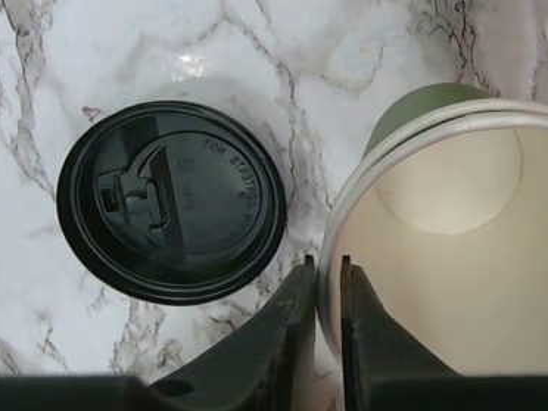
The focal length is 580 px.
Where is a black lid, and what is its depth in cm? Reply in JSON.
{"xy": [173, 193], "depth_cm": 25.1}
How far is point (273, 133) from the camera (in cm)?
25.8
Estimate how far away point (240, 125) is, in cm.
23.8
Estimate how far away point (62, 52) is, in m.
0.247
